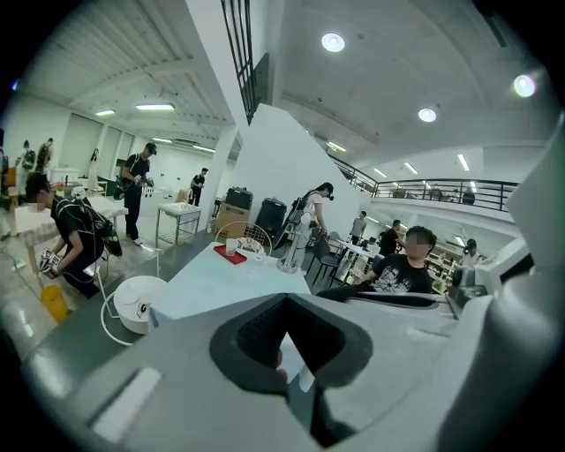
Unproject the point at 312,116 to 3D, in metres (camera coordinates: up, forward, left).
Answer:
(4.796, 4.688, -1.251)

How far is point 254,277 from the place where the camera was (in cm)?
63.6

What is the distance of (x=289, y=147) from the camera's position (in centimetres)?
322.2

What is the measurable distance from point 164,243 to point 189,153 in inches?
179.99

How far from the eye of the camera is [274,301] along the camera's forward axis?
0.294ft

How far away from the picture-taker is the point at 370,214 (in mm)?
5106

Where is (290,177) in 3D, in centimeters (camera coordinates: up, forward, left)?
(128.9, 334.5, -16.0)

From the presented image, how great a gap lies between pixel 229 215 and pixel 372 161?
19.157 ft

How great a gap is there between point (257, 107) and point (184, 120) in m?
2.028

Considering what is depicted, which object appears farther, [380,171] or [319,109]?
[380,171]

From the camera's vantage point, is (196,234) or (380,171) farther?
(380,171)

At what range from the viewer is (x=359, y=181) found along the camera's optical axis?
5019mm

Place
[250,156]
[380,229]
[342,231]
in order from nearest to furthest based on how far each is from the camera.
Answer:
[250,156], [342,231], [380,229]

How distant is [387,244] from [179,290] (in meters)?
3.477

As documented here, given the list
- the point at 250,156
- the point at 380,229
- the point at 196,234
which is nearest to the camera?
the point at 196,234

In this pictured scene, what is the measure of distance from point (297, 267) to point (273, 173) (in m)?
2.938

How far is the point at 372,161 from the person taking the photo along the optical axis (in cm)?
465.2

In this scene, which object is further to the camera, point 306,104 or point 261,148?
point 306,104

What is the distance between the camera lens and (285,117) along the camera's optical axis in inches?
120.78

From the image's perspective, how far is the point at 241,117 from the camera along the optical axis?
2.321 metres

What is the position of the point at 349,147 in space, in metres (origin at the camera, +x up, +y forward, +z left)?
(3.592, 5.145, -2.946)

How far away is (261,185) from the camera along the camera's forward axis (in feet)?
10.717

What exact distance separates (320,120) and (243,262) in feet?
21.428
